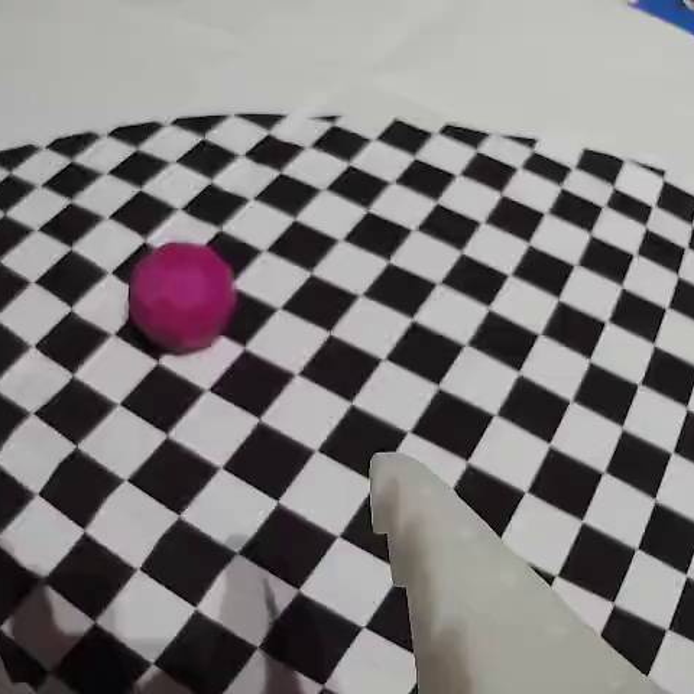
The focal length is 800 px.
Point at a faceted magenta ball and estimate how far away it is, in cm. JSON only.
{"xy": [182, 292], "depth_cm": 23.7}
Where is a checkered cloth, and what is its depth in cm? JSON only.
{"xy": [474, 302], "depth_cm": 27.2}
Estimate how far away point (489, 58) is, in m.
0.379
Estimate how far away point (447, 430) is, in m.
0.239
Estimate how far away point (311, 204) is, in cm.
30.3
